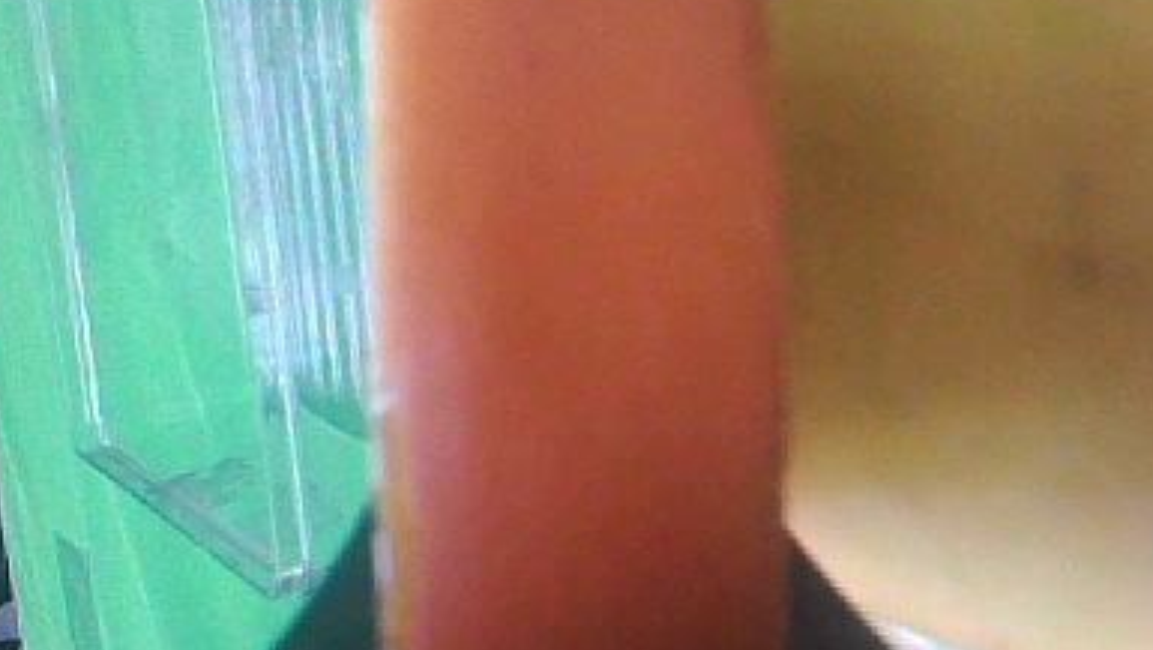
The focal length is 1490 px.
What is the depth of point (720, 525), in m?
0.073
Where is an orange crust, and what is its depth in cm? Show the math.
Location: (573, 274)
Opposite edges: (376, 315), (780, 309)
Size in the image = √((780 − 376)² + (315 − 309)²) = 404 px
Actual size ≈ 2.0 cm
Depth = focal length × actual size ÷ size in the image = 1490 × 2.0 ÷ 404 = 7.4 cm
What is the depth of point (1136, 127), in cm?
14.0
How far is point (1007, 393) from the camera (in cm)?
15.7
